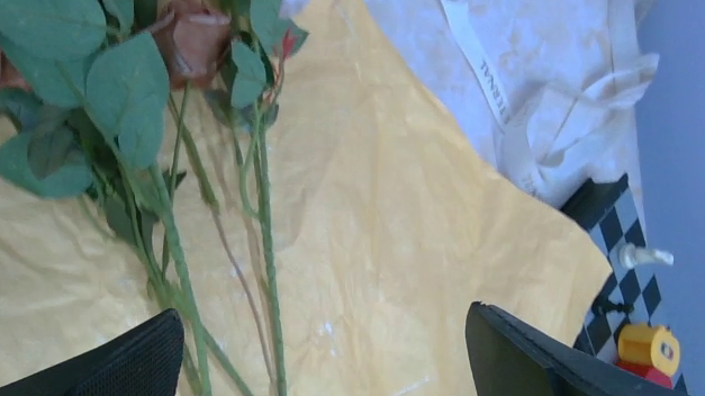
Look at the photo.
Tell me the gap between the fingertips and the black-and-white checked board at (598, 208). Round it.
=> 0.41 metres.
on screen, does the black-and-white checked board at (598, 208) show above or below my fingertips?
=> Above.
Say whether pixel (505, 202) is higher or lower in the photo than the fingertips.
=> Higher.
